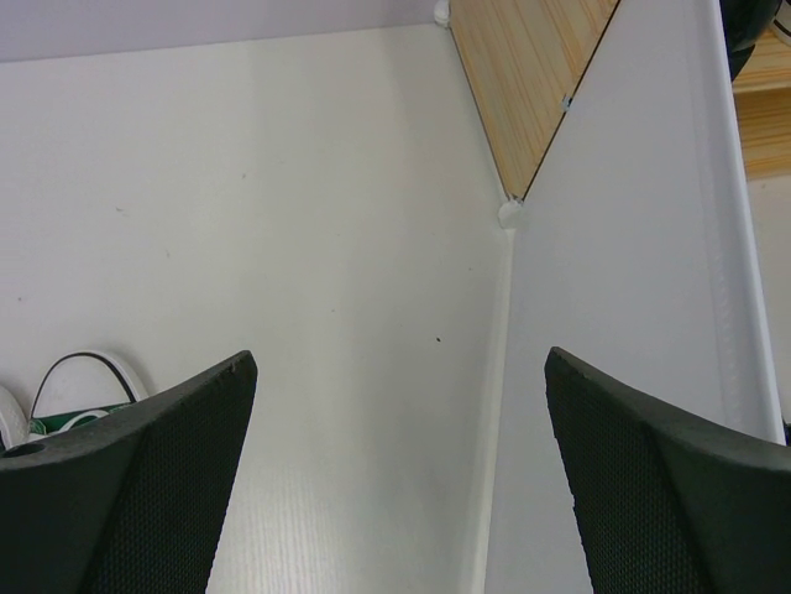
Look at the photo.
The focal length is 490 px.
TCP lateral offset to the shoe at 89,384 (metres; positive means left):
0.249
lens-to-shoe at 89,384 distance (metres):
0.385
